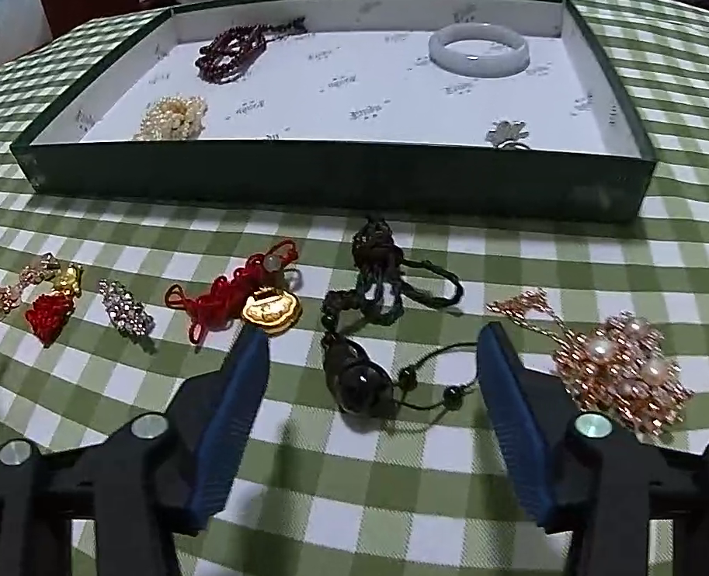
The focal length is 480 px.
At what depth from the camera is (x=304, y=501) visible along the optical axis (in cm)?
13.0

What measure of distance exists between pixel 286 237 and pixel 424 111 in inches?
4.34

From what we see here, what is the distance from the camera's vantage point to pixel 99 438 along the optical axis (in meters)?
0.146

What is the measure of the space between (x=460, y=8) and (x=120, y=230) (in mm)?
276

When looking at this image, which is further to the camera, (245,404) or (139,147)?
(139,147)

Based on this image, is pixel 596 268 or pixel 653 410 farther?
pixel 596 268

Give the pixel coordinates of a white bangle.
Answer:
(478,50)

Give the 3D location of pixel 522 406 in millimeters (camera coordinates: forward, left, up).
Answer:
(84, -31, -23)

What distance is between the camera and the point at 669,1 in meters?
0.390

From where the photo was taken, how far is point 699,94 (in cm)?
24.4

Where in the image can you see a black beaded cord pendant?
[349,375]

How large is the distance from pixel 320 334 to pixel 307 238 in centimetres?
4.8

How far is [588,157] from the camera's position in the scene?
0.157 meters

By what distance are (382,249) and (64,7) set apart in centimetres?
221.8

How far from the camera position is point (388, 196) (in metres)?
0.193

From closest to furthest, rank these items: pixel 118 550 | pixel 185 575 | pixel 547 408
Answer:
pixel 118 550 < pixel 547 408 < pixel 185 575

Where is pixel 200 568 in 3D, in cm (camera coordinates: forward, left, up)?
(11.8, 4.5, -8.4)

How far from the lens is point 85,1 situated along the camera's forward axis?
5.187 feet

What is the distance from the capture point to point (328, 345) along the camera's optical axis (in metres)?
0.153
